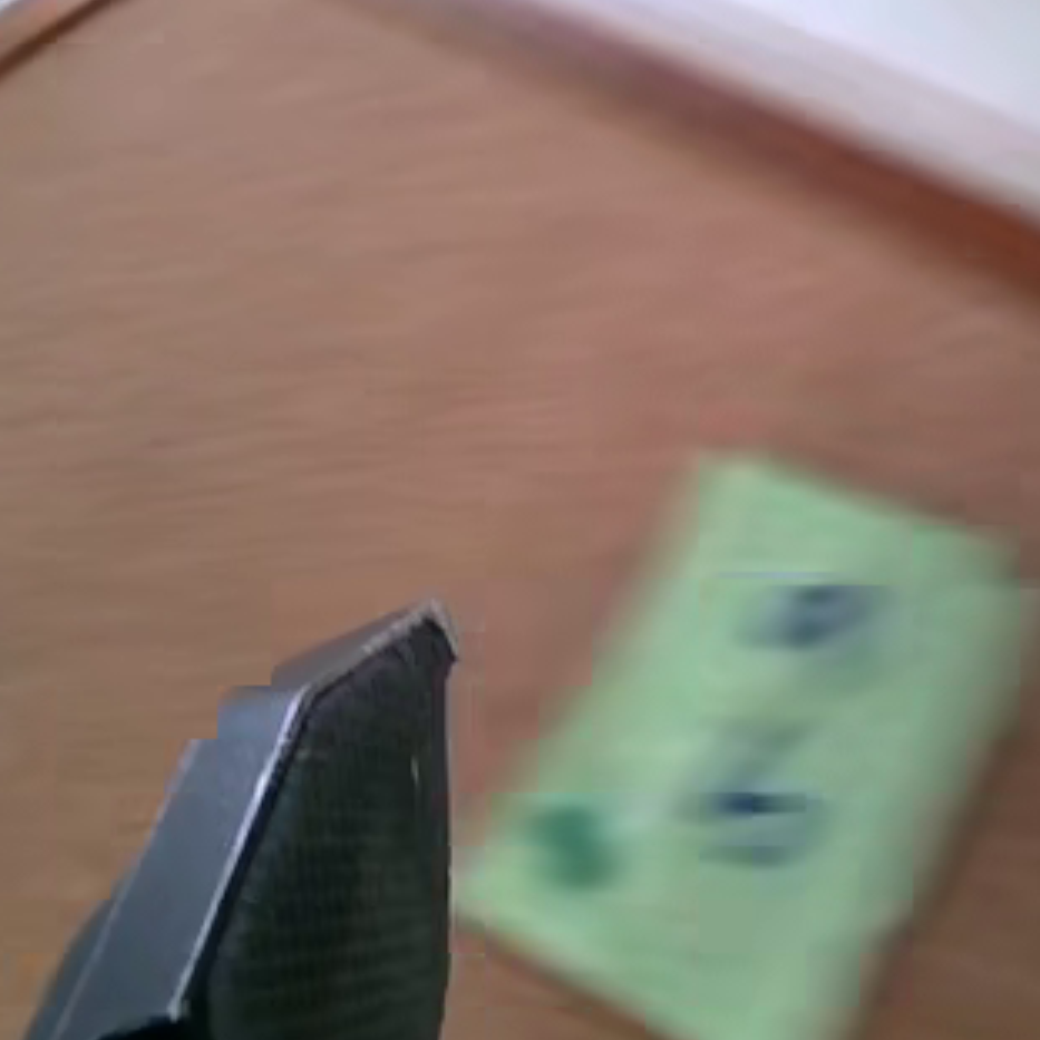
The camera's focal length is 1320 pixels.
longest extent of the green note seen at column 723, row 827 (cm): 8.2
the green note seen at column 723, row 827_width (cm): 5.2
